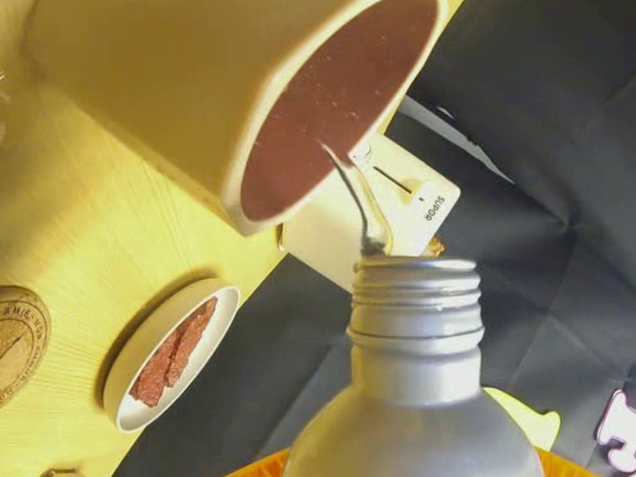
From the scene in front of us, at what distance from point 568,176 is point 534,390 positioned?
1.815 ft

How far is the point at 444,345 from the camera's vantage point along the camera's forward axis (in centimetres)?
7.6

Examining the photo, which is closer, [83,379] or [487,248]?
[83,379]

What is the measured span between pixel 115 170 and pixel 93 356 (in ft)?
0.515

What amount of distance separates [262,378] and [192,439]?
0.552 feet

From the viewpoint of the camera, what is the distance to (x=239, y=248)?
1.390 feet

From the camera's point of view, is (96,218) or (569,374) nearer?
(96,218)

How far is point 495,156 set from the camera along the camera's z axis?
0.863 meters

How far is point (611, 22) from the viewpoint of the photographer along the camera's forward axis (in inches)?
18.91

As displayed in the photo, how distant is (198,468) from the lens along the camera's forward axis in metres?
0.544

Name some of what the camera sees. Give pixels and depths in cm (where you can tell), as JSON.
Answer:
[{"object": "cream cup", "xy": [196, 61]}, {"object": "silver bottle", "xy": [410, 470], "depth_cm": 6.4}, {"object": "thin stream", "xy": [361, 202]}, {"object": "small white dish", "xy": [169, 354], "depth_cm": 32.5}]

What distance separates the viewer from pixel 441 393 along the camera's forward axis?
0.075 meters

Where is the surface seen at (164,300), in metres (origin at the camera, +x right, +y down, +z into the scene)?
(-0.128, 0.053, 0.313)

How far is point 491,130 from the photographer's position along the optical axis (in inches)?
32.16

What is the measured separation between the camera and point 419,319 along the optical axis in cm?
7.7

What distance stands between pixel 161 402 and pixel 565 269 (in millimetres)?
886

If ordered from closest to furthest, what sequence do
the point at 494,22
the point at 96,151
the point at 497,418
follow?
the point at 497,418 < the point at 96,151 < the point at 494,22

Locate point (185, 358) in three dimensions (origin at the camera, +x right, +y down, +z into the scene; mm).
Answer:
(-133, 126, 363)
